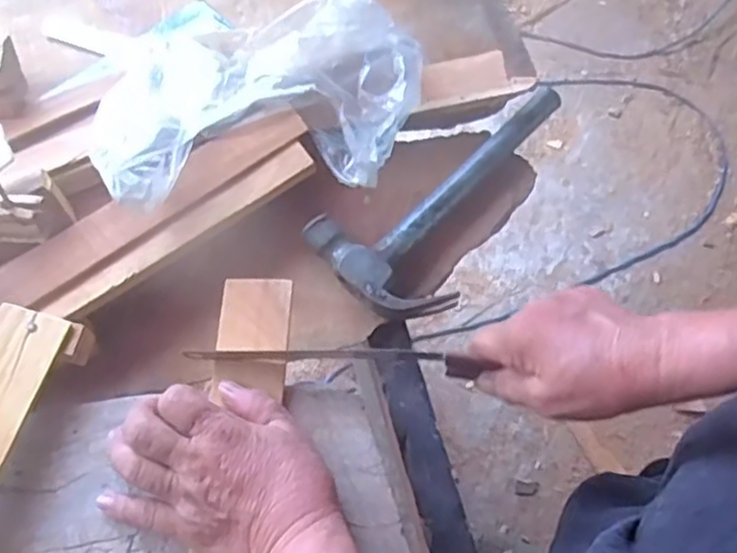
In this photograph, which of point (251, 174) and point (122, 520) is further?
point (251, 174)

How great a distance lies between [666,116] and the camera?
4.652 ft

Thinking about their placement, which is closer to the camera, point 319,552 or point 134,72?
point 319,552

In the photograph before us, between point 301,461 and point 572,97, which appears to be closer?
point 301,461

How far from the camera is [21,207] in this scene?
0.991 ft

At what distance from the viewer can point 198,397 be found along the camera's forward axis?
403 mm

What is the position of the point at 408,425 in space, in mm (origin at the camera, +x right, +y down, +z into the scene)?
(30, 109, 515)

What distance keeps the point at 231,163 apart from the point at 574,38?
1.196 meters

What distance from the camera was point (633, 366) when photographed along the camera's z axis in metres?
0.358

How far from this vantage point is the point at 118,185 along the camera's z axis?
0.477 meters

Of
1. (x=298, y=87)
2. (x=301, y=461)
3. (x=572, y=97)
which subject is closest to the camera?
(x=301, y=461)

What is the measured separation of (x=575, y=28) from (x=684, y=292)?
0.618 m

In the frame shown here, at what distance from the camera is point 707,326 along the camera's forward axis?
14.13 inches

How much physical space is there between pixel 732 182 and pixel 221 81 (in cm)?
117.9

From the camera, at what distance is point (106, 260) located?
504mm

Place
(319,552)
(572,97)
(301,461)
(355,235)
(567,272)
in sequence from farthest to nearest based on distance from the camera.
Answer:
(572,97), (567,272), (355,235), (301,461), (319,552)

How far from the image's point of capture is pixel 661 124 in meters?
1.412

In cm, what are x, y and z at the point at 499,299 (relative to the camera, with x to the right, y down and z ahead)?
(23.6, 4.2, 127.2)

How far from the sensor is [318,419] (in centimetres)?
44.2

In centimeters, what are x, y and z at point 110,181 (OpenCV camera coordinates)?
(-17.5, -6.5, 47.8)

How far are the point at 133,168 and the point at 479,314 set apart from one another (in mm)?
867

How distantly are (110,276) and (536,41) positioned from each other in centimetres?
124.0

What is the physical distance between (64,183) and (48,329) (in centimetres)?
13.4
